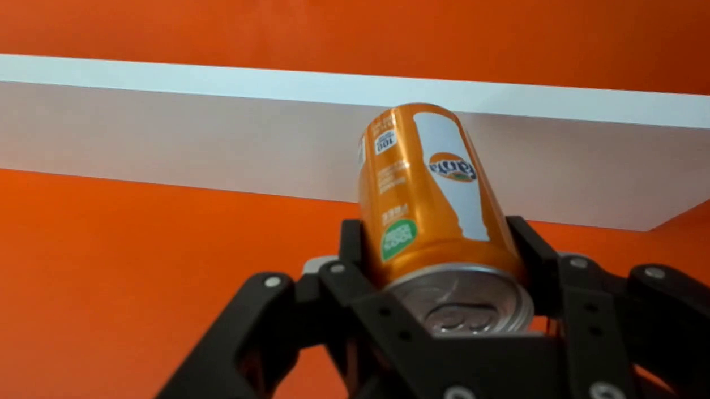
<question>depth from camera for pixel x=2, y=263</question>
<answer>About 475 millimeters.</answer>
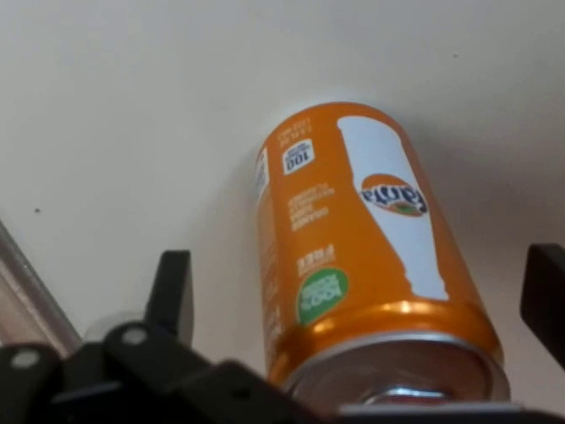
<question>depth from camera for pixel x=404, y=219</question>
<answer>About 164 millimeters.</answer>
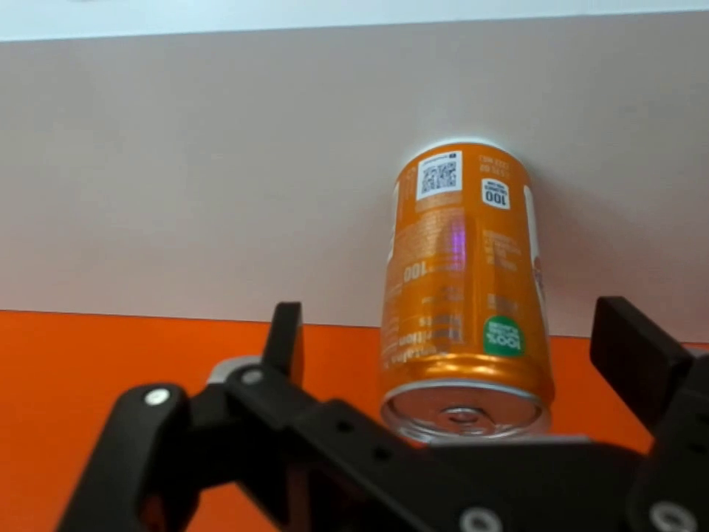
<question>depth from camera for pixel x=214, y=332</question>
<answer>About 347 millimeters.</answer>
